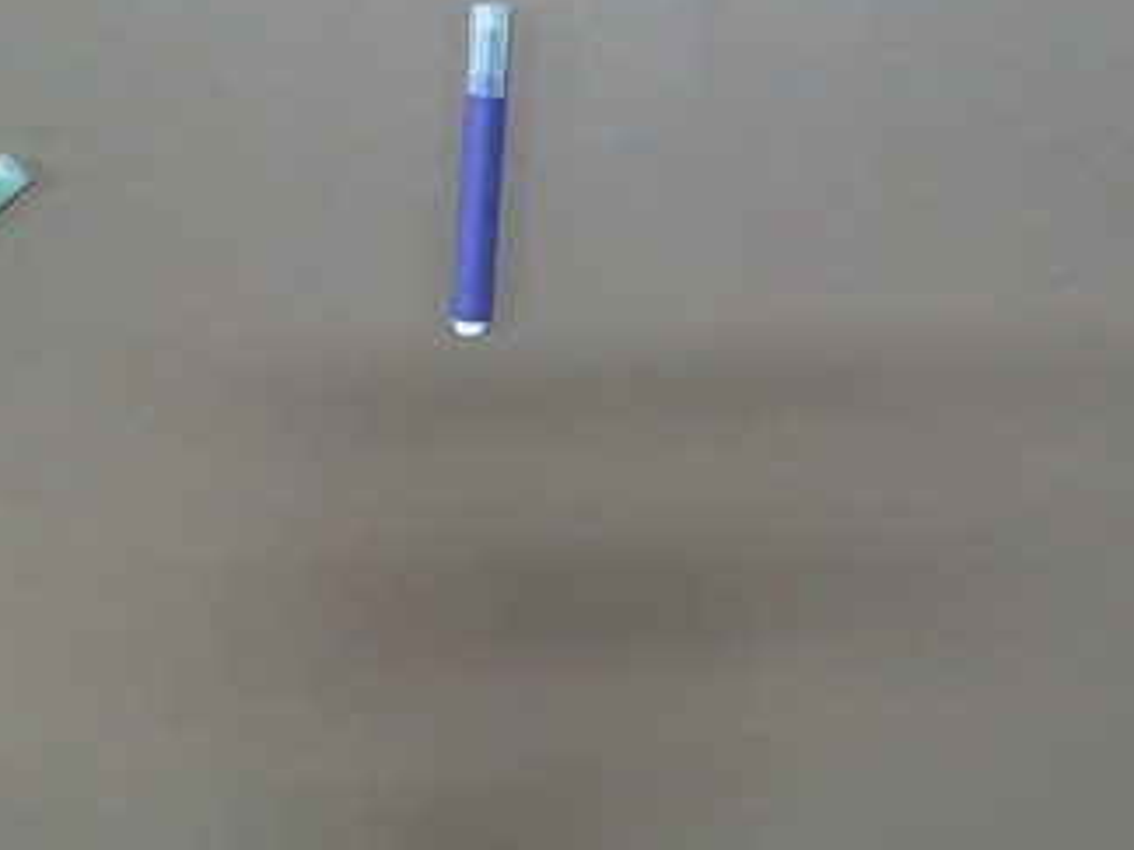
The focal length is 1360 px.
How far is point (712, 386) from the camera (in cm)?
56.5
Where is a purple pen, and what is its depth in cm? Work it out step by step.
Position in the image: (488, 19)
Opposite edges: (470, 334), (492, 6)
Apparent size = √((492 − 470)² + (334 − 6)²) = 329 px
True size ≈ 13.1 cm
Depth = focal length × true size / apparent size = 1360 × 13.1 / 329 = 54.2 cm
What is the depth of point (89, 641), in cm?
62.6
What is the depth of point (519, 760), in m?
0.62
